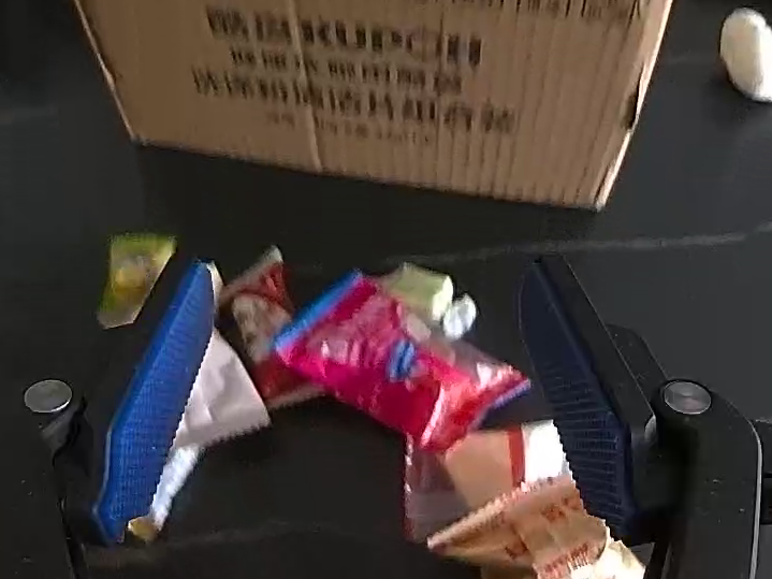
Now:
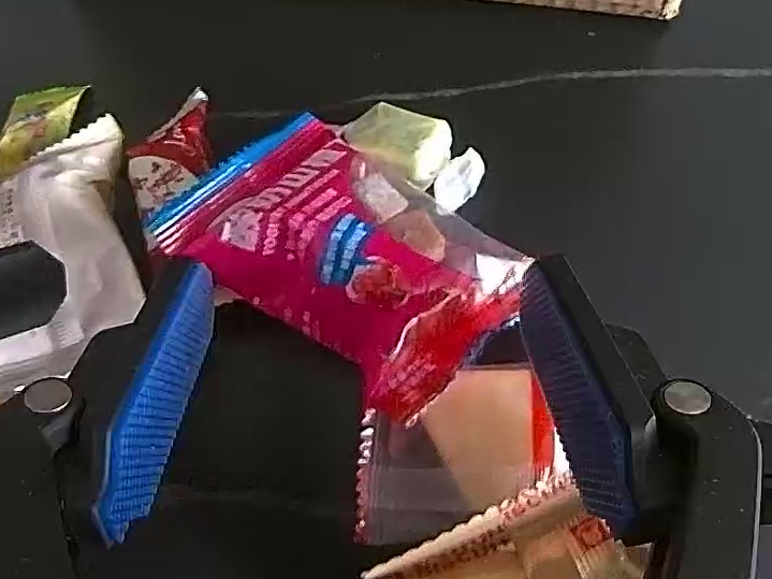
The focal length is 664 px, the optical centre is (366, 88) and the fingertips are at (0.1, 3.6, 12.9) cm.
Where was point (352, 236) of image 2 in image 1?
[407, 352]
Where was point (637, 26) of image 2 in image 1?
[576, 214]
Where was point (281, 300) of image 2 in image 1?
[355, 392]
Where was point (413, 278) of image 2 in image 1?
[443, 375]
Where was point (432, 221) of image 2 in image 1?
[446, 343]
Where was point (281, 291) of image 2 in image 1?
[355, 386]
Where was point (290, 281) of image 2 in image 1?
[363, 380]
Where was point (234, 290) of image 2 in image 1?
[323, 385]
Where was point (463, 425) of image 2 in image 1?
[469, 469]
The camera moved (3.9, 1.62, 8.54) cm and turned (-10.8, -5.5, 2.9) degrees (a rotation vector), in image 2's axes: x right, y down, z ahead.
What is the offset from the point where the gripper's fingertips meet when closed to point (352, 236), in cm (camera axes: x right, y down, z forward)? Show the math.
Match in image 1: (407, 352)
Lens distortion: small
Without the rotation = (407, 352) rotated by (10.8, 5.5, -2.9) degrees = (477, 214)
Disparity in x = 477 - 352 = 125 px
Pixels from centre = 477 - 366 = 111 px
Depth = (focal length × move right - pixels from centre × move ahead) / disparity = (664 × 3.9 - 111 × 8.54) / 125 = (2589.6 - 947.94) / 125 = 1641.66 / 125 = 13.1 cm
Right of the camera = (x - centre x) × depth / focal length = (352 - 366) × 13.1 / 664 = -0.3 cm
Down from the camera = (y - centre y) × depth / focal length = (236 - 88) × 13.1 / 664 = 2.9 cm
Offset = (right, down, depth) - fingertips = (-0.3, 2.9, 13.1) - (0.1, 3.6, 12.9) = (-0.4, -0.7, 0.2) cm
Is that point where the fingertips would close? yes
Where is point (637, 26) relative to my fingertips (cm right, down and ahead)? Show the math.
Match in image 1: (576, 214)
Lens distortion: too large to triangulate
Depth by eye ≈ 18.9 cm
Right of the camera ≈ 8.2 cm
Down from the camera ≈ -1.9 cm
Offset = (right, down, depth) - fingertips = (8.2, -1.9, 18.9) - (0.1, 3.6, 12.9) = (8.1, -5.5, 6.0) cm
Is that point where the fingertips would close? no
